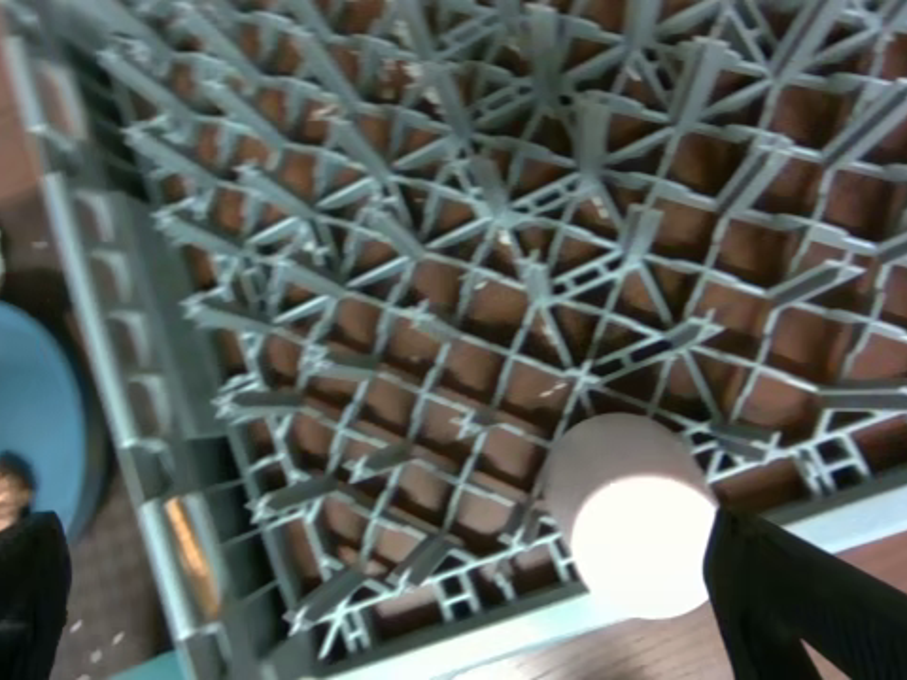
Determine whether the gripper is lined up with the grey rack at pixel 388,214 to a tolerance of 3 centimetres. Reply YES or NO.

YES

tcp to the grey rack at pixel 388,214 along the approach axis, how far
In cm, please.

27.1

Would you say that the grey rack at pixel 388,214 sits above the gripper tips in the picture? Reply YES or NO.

YES

